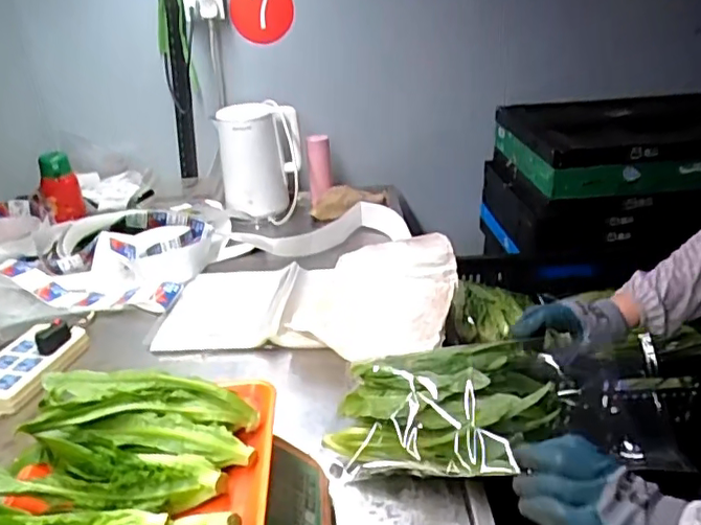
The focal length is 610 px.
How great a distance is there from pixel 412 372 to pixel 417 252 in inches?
13.17

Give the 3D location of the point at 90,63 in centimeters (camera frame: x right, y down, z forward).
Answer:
(-57.7, -44.3, 134.3)

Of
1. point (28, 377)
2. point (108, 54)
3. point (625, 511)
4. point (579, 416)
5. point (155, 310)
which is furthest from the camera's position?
point (108, 54)

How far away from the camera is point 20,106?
1.421 meters

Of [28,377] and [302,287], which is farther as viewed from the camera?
[302,287]

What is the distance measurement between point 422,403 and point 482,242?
101.2 cm

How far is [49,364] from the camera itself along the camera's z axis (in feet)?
2.916

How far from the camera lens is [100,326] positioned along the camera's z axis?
100.9 centimetres

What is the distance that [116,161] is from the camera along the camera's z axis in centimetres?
141.1

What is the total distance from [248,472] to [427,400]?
21.9 cm

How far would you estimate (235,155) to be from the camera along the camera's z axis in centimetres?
132.7

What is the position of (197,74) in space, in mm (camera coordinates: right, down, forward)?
(-344, -422, 1360)

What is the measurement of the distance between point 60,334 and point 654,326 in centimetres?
83.6

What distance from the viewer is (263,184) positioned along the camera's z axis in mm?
1355

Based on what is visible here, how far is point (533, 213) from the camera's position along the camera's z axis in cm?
121.6

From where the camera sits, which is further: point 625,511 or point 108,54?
point 108,54

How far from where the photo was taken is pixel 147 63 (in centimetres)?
130.6

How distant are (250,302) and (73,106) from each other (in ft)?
2.222

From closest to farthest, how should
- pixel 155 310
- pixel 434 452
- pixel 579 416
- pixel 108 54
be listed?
1. pixel 434 452
2. pixel 579 416
3. pixel 155 310
4. pixel 108 54

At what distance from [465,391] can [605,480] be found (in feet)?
0.570

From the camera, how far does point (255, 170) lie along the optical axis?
1.340 metres

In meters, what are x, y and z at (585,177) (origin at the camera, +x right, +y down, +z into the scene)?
(0.462, -0.168, 1.189)
